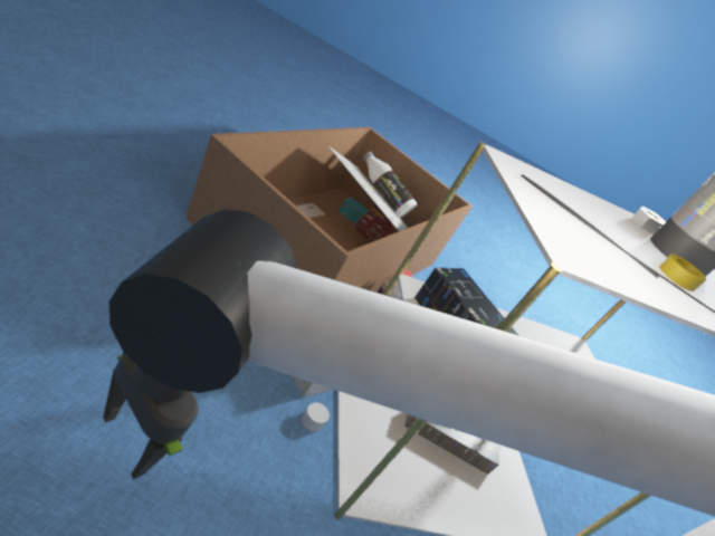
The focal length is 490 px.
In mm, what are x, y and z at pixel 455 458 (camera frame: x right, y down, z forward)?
(185, 360, 927)

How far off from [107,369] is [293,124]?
1.27 metres

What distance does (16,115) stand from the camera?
1.14 metres

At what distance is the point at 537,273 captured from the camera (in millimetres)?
1777

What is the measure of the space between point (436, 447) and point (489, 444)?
0.11 meters

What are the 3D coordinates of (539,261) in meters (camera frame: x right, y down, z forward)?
(0.689, -0.023, 1.862)

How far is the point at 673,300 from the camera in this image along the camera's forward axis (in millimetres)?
545

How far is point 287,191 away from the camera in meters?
1.36

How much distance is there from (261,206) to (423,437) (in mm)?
547

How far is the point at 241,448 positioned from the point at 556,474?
67.1 centimetres

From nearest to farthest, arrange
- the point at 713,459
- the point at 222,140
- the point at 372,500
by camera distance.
the point at 713,459
the point at 372,500
the point at 222,140

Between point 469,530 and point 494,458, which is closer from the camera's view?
point 469,530

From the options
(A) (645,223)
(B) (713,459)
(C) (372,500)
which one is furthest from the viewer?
(C) (372,500)

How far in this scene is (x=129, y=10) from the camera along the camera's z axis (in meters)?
1.96

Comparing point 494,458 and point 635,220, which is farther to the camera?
point 494,458

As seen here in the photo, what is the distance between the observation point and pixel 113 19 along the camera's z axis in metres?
1.82

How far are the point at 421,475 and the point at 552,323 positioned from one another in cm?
85.3

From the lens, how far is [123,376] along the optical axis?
17.74 inches

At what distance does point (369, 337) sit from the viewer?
34.1 centimetres

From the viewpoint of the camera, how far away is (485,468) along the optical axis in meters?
0.93

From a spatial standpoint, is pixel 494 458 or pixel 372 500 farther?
pixel 494 458

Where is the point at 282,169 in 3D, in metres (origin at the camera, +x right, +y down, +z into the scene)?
(-0.195, -0.255, 1.268)

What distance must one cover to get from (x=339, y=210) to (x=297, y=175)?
17.6 cm
